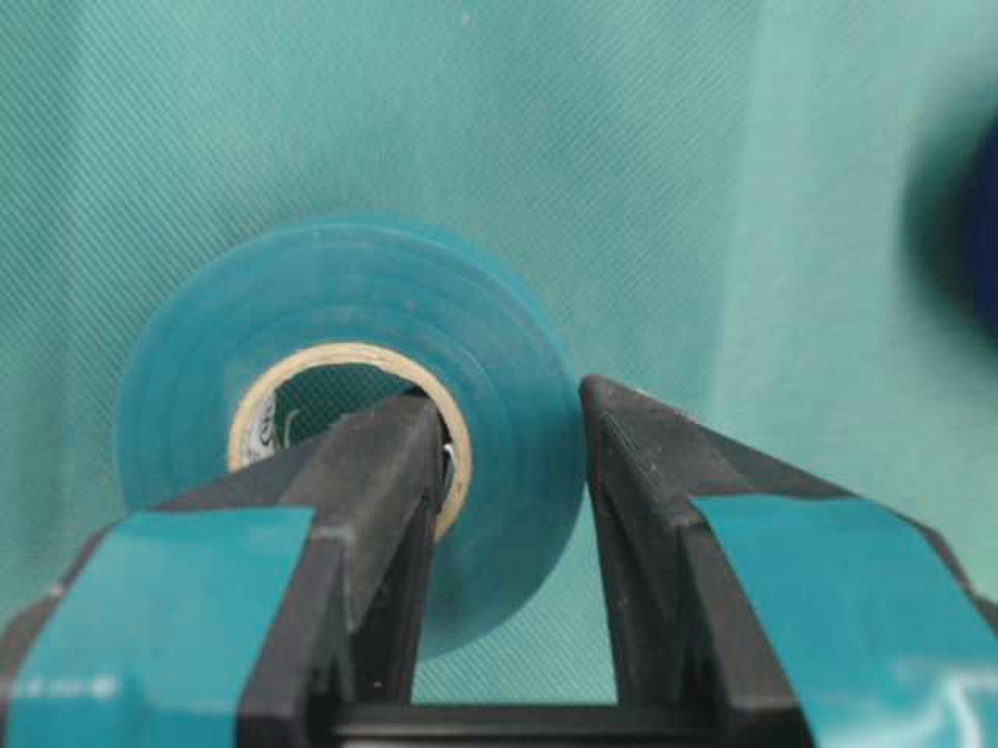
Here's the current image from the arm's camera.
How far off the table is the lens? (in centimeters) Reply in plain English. The lens's height over the table is 18.4 cm.
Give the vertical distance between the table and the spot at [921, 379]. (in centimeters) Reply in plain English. The spot at [921, 379] is 0.0 cm above the table.
